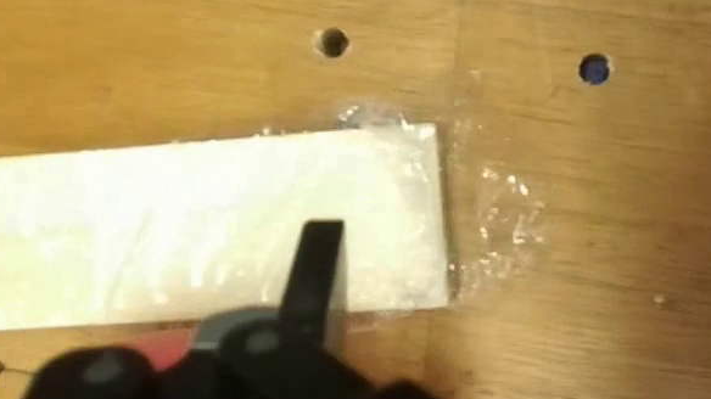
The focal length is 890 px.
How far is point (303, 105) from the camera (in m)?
0.278
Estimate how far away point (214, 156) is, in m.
0.261
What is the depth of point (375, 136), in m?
0.255
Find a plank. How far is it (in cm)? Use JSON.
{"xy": [136, 232], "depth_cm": 26.5}
